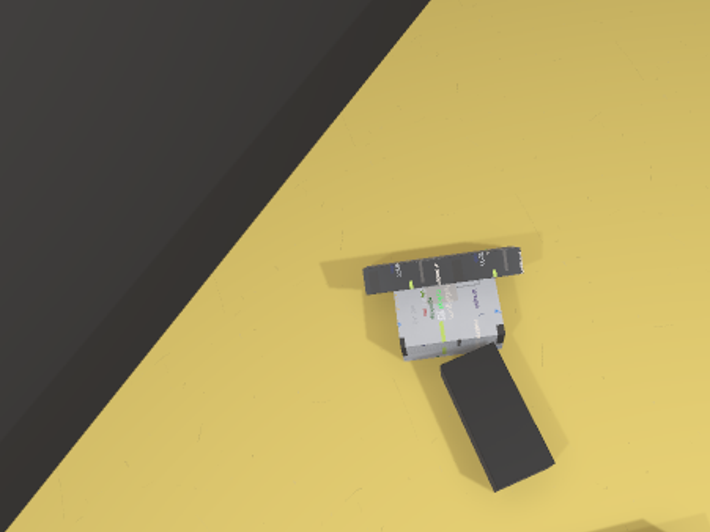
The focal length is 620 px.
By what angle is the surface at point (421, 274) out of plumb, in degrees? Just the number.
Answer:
64
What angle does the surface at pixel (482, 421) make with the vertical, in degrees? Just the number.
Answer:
90
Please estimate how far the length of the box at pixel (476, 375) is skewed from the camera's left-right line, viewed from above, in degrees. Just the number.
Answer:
69
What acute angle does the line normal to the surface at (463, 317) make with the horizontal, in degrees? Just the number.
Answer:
90
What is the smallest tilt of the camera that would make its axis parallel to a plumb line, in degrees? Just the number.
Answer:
25
